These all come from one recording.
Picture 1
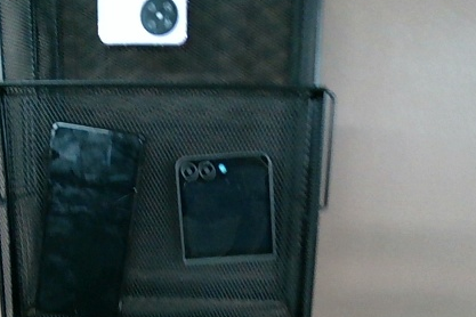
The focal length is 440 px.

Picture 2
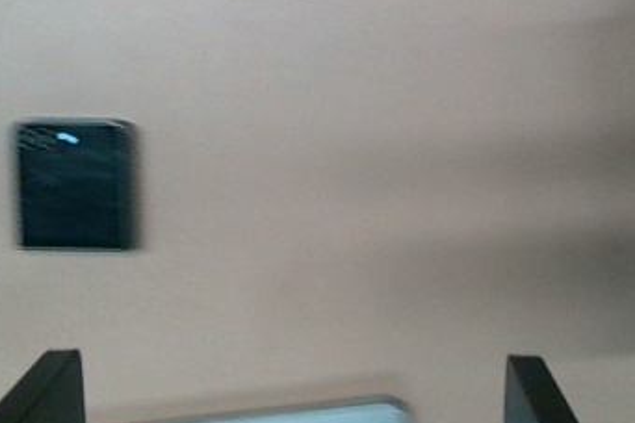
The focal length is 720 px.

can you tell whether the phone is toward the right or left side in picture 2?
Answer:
Left
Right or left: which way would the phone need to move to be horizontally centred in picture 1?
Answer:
Right
